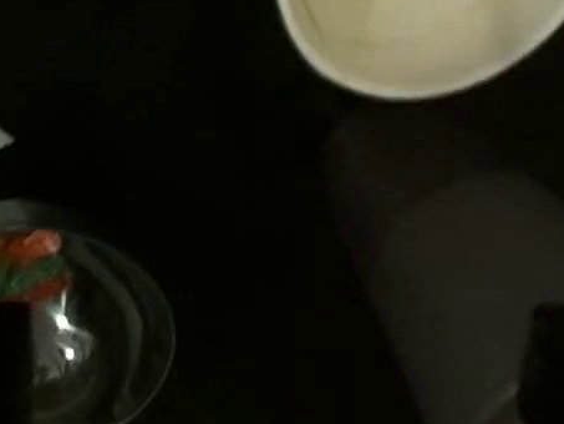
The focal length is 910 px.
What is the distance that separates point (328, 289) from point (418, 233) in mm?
131

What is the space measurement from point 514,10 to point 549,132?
17.5 centimetres

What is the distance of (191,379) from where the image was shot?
18.14 inches

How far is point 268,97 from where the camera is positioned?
384mm

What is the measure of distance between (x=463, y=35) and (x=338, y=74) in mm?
42

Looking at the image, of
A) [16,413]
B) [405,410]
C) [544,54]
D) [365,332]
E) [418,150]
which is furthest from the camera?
[405,410]

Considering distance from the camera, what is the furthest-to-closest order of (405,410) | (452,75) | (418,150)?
(405,410)
(418,150)
(452,75)

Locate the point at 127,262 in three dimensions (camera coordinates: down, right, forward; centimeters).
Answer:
(1.9, -5.9, 34.6)

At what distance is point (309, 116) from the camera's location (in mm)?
394

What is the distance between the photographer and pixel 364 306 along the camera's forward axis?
46.5 centimetres

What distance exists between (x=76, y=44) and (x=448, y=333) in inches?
6.79

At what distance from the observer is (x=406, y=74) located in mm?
269

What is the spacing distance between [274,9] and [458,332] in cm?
14.8

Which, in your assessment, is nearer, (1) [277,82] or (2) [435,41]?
(2) [435,41]

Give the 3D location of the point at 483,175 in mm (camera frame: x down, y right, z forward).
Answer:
(-13, 69, 342)

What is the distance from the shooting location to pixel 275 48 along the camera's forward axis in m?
0.372

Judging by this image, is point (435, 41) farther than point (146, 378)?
No

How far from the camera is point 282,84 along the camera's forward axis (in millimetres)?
382

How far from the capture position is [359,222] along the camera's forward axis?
365 millimetres

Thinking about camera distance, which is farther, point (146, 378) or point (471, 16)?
point (146, 378)

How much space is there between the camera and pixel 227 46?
0.366 meters

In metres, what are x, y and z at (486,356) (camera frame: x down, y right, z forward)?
(0.041, 0.056, 0.274)

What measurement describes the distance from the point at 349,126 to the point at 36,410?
177mm
